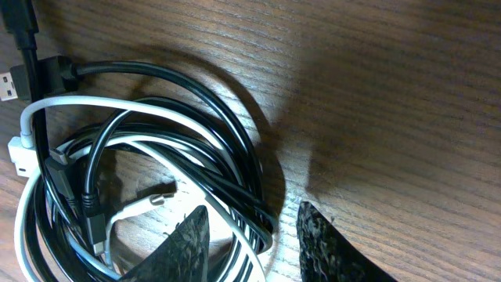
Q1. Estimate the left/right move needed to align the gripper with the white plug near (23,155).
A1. 9.7 cm to the left

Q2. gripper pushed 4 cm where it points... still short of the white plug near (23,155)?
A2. no

